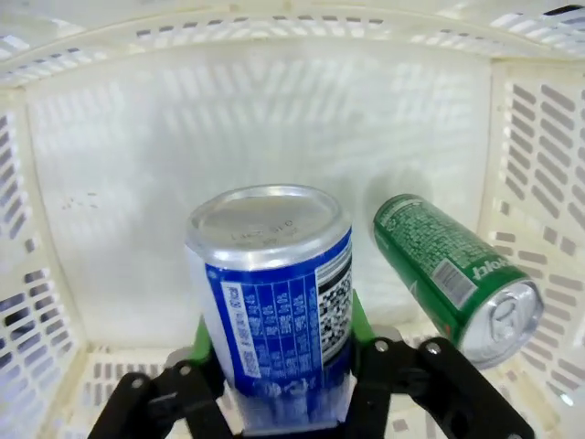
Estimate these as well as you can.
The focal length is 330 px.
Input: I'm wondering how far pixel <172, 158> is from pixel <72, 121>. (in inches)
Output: approximately 3.2in
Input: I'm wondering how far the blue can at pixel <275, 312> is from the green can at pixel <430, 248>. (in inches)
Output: approximately 4.5in
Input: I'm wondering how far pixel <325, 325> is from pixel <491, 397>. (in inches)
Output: approximately 2.2in
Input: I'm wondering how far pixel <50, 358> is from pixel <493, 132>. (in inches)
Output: approximately 15.4in
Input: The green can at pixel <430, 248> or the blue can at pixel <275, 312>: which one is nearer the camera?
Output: the blue can
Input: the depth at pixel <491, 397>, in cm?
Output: approximately 7.4cm
